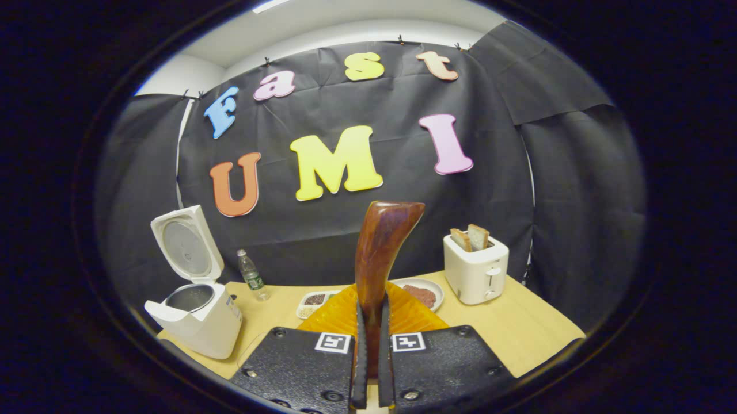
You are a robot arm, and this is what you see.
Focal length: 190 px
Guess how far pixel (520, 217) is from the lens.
67.9 cm.

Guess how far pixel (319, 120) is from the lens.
69.2 cm.

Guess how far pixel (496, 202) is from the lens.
68.4 cm.

